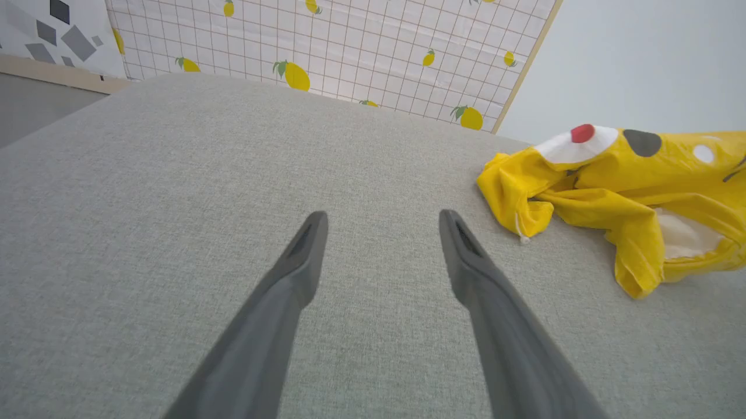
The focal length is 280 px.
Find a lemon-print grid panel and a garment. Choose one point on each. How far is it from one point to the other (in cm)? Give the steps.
Lemon-print grid panel: at (349, 46), depth: about 82.3 cm
Garment: at (612, 185), depth: about 25.6 cm
Difference across the image: about 51.8 cm
Depth difference = 82.3 - 25.6 = 56.7 cm
Straight-line distance = sqrt(difference across the image^2 + depth difference^2) = sqrt(51.8^2 + 56.7^2) = 76.8 cm
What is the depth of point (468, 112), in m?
0.925
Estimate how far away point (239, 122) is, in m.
0.306
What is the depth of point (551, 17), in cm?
74.7
